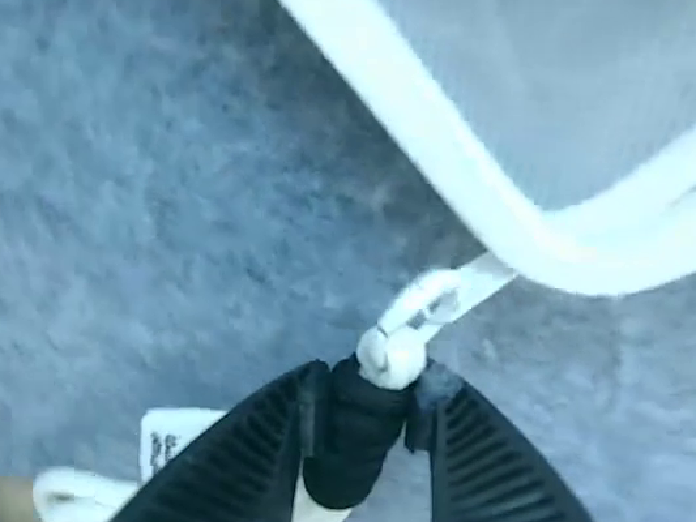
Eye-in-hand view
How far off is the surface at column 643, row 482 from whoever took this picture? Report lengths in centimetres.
Roughly 13.9 cm from the viewpoint.
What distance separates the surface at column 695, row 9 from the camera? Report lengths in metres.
Estimated at 0.103 m.
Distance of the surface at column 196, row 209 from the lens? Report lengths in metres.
Approximately 0.132 m.
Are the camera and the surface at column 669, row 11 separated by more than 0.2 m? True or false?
false
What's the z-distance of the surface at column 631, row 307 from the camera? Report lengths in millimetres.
Maybe 125 mm.
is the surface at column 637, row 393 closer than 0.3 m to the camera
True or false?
true
